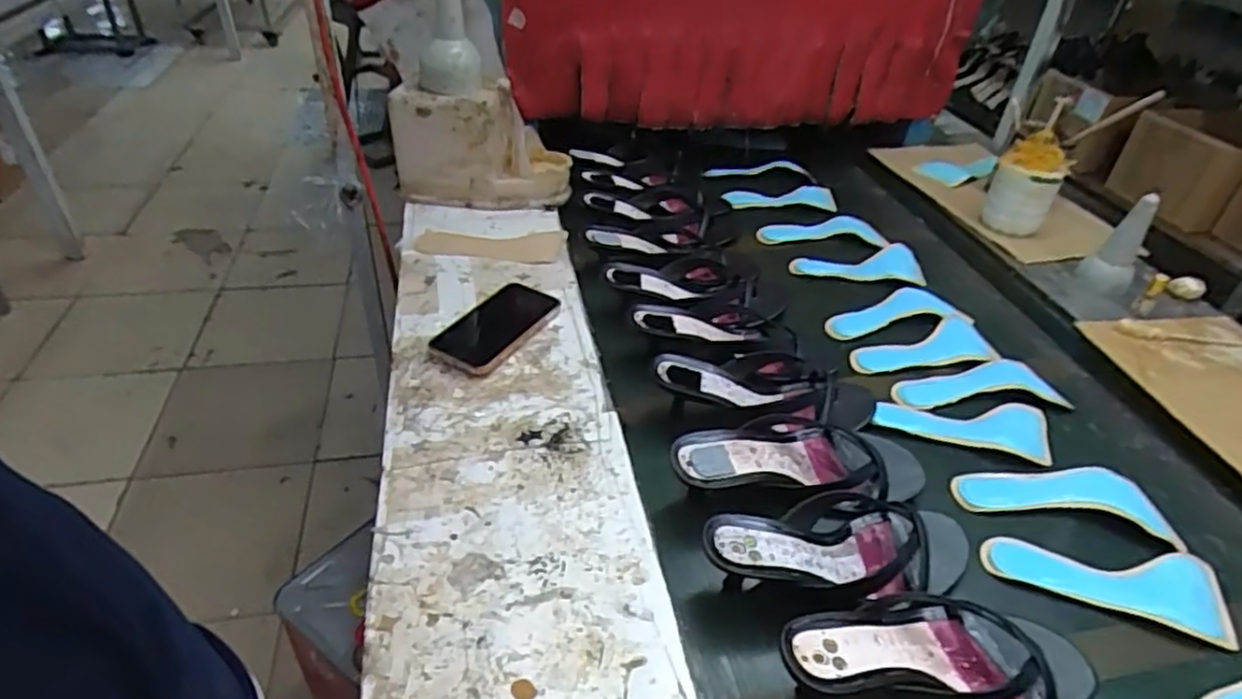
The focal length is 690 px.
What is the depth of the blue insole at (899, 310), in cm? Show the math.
Edge pixels: (827, 335), (968, 315)
True size ≈ 19.3 cm
Size in the image = √((968 - 827)² + (335 - 315)²) = 142 px
Distance from the camera = focal length × true size / size in the image = 690 × 19.3 / 142 = 93.8 cm
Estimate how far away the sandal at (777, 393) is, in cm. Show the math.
Edge pixels: (652, 368), (875, 408)
True size ≈ 24.3 cm
Size in the image = √((875 - 652)² + (408 - 368)²) = 227 px
Distance from the camera = focal length × true size / size in the image = 690 × 24.3 / 227 = 73.9 cm
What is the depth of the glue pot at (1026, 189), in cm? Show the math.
Edge pixels: (1052, 130), (999, 233)
True size ≈ 18.9 cm
Size in the image = √((1052 - 999)² + (233 - 130)²) = 116 px
Distance from the camera = focal length × true size / size in the image = 690 × 18.9 / 116 = 112.4 cm
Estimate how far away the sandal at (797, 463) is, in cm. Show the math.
Edge pixels: (671, 452), (922, 467)
True size ≈ 23.9 cm
Size in the image = √((922 - 671)² + (467 - 452)²) = 251 px
Distance from the camera = focal length × true size / size in the image = 690 × 23.9 / 251 = 65.7 cm
